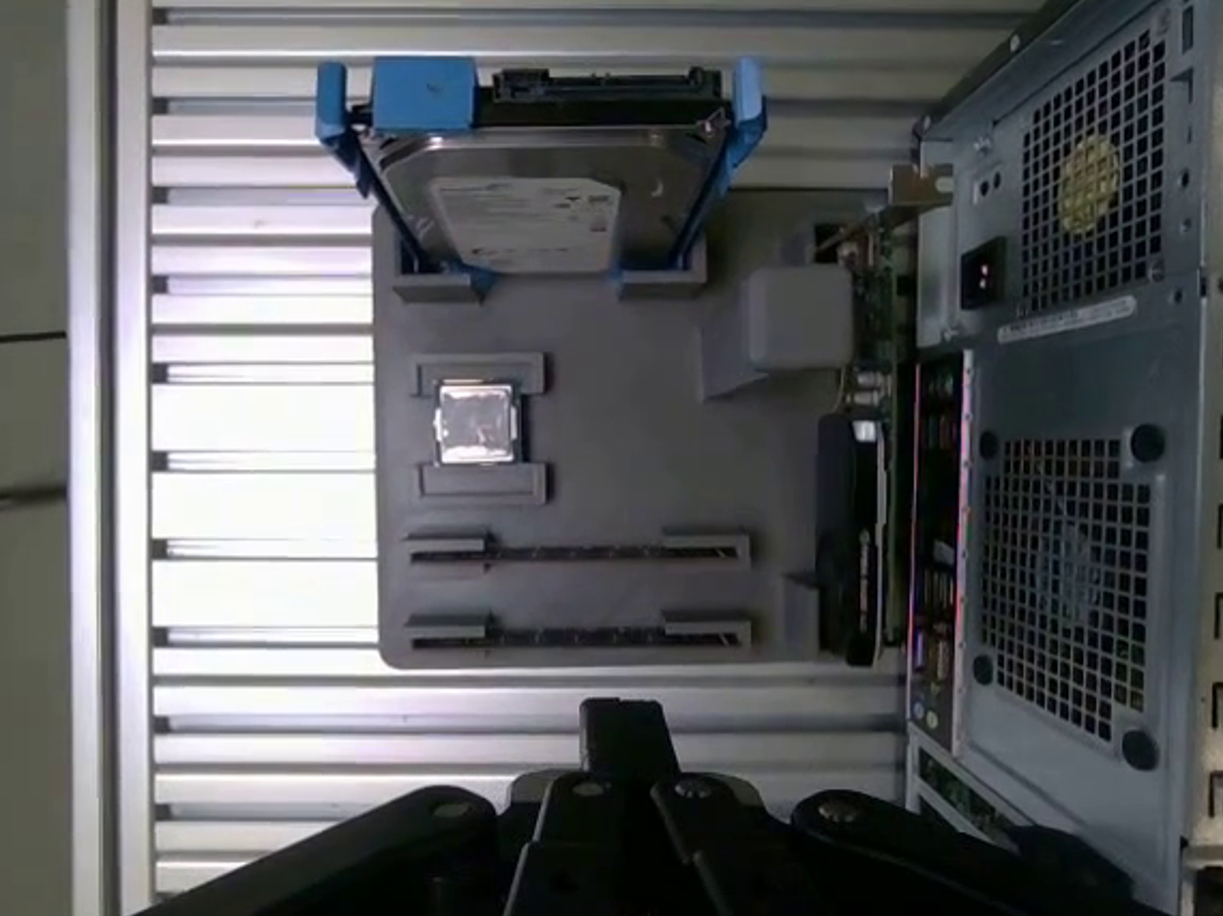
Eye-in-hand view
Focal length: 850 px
Question: Grasp planning: width of the small square silver processor chip?
Answer: About 1.4 inches.

Question: How far is the small square silver processor chip from me, looking through this camera?
Answer: About 14.0 inches.

